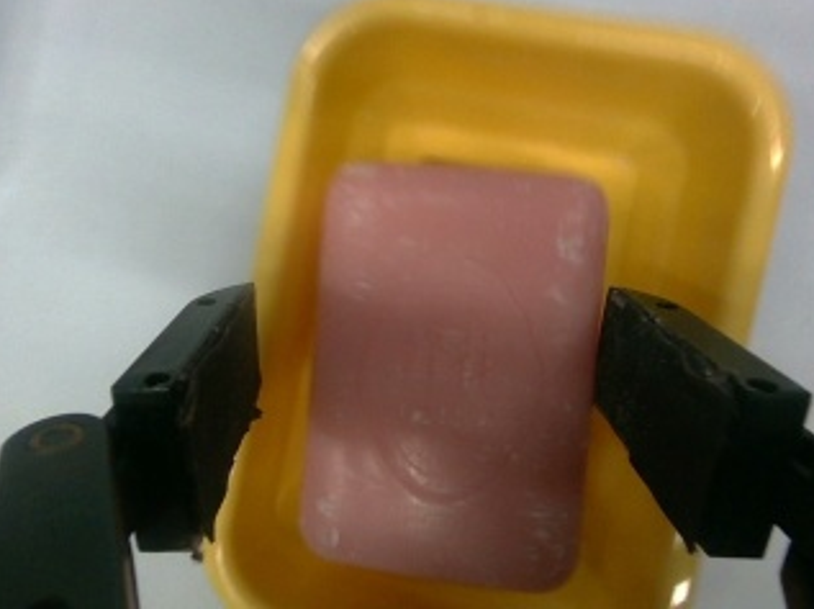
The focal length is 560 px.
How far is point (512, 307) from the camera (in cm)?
9.9
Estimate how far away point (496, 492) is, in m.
0.100
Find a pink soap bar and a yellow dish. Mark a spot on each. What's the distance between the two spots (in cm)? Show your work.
Pink soap bar: pixel (460, 255), depth ~ 10.0 cm
Yellow dish: pixel (635, 106), depth ~ 11.6 cm
Gap across the image ~ 5.1 cm
Depth gap = 11.6 - 10.0 = 1.6 cm
Distance = sqrt(gap across the image**2 + depth gap**2) = sqrt(5.1**2 + 1.6**2) = 5.3 cm
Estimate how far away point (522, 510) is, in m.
0.099
